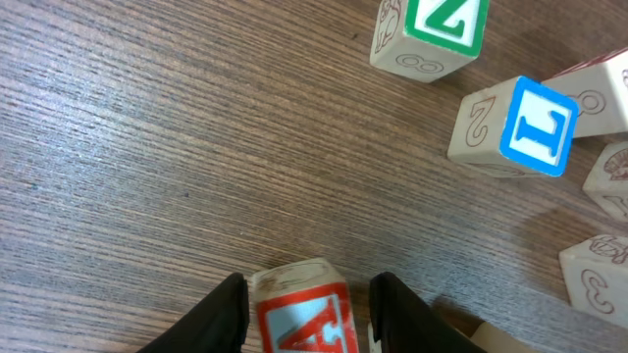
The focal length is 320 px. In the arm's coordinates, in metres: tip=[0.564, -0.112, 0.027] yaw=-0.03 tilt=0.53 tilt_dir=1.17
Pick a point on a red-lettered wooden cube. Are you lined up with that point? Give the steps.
Red-lettered wooden cube: at (301, 302)
Going straight down, the gripper lands at: (310, 287)
Gap right in the image ~ -0.003 m
Gap up in the image ~ -0.004 m
Image right, in the arm's axes = (cos(yaw), sin(yaw)) = (cos(-0.03), sin(-0.03)) = (1.000, -0.030)
Image up, in the arm's axes = (-sin(yaw), cos(yaw)) = (0.030, 1.000)
Move = gap right * image right + gap up * image up = -0.003 * (1.000, -0.030) + (-0.004) * (0.030, 1.000) = (-0.003, -0.004) m
Target = tip + move = (0.564, -0.112) + (-0.003, -0.004) = (0.561, -0.116) m
Distance to move = sqrt((-0.003)**2 + (-0.004)**2) = 0.005 m
Lined up (within 0.02 m)? 0.005 < 0.02, so yes
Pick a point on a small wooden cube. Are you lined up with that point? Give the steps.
Small wooden cube: at (594, 264)
Going straight down, the gripper lands at: (310, 287)
Gap right in the image ~ 0.132 m
Gap up in the image ~ -0.002 m
Image right, in the arm's axes = (cos(yaw), sin(yaw)) = (cos(-0.03), sin(-0.03)) = (1.000, -0.030)
Image up, in the arm's axes = (-sin(yaw), cos(yaw)) = (0.030, 1.000)
Move = gap right * image right + gap up * image up = 0.132 * (1.000, -0.030) + (-0.002) * (0.030, 1.000) = (0.132, -0.006) m
Target = tip + move = (0.564, -0.112) + (0.132, -0.006) = (0.696, -0.118) m
Distance to move = sqrt(0.132**2 + (-0.006)**2) = 0.132 m
Lined up (within 0.02 m)? 0.132 >= 0.02, so no
